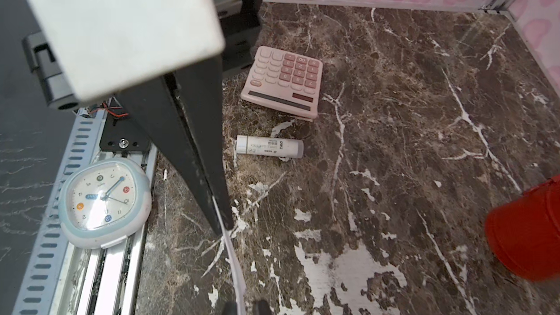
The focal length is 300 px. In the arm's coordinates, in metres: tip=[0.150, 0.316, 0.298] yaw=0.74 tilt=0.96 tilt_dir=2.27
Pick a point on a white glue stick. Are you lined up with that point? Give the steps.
White glue stick: at (269, 146)
Spot straight below the gripper: (228, 290)
Offset right in the picture ≈ 0.057 m
Offset up in the picture ≈ 0.170 m
Picture right, in the arm's axes = (cos(yaw), sin(yaw)) = (cos(0.74), sin(0.74)) = (0.738, 0.674)
Picture up, in the arm's axes = (-sin(yaw), cos(yaw)) = (-0.674, 0.738)
Move = offset right × picture right + offset up × picture up = 0.057 × (0.738, 0.674) + 0.170 × (-0.674, 0.738) = (-0.073, 0.164) m
Target = tip + move = (0.150, 0.316) + (-0.073, 0.164) = (0.077, 0.480) m
Length of the move = √((-0.073)² + 0.164²) = 0.180 m
Lined up (within 0.02 m)? 0.180 ≥ 0.02, so no
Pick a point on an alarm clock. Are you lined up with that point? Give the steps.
Alarm clock: at (105, 206)
Spot straight below the gripper: (228, 290)
Offset right in the picture ≈ -0.152 m
Offset up in the picture ≈ 0.087 m
Picture right, in the arm's axes = (cos(yaw), sin(yaw)) = (cos(0.74), sin(0.74)) = (0.738, 0.674)
Picture up, in the arm's axes = (-sin(yaw), cos(yaw)) = (-0.674, 0.738)
Move = offset right × picture right + offset up × picture up = -0.152 × (0.738, 0.674) + 0.087 × (-0.674, 0.738) = (-0.171, -0.038) m
Target = tip + move = (0.150, 0.316) + (-0.171, -0.038) = (-0.021, 0.278) m
Length of the move = √((-0.171)² + (-0.038)²) = 0.175 m
Lined up (within 0.02 m)? 0.175 ≥ 0.02, so no
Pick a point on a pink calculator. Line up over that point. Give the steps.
Pink calculator: at (284, 80)
Spot straight below the gripper: (228, 290)
Offset right in the picture ≈ 0.088 m
Offset up in the picture ≈ 0.284 m
Picture right, in the arm's axes = (cos(yaw), sin(yaw)) = (cos(0.74), sin(0.74)) = (0.738, 0.674)
Picture up, in the arm's axes = (-sin(yaw), cos(yaw)) = (-0.674, 0.738)
Move = offset right × picture right + offset up × picture up = 0.088 × (0.738, 0.674) + 0.284 × (-0.674, 0.738) = (-0.126, 0.269) m
Target = tip + move = (0.150, 0.316) + (-0.126, 0.269) = (0.024, 0.585) m
Length of the move = √((-0.126)² + 0.269²) = 0.297 m
Already lined up (within 0.02 m)? 0.297 ≥ 0.02, so no
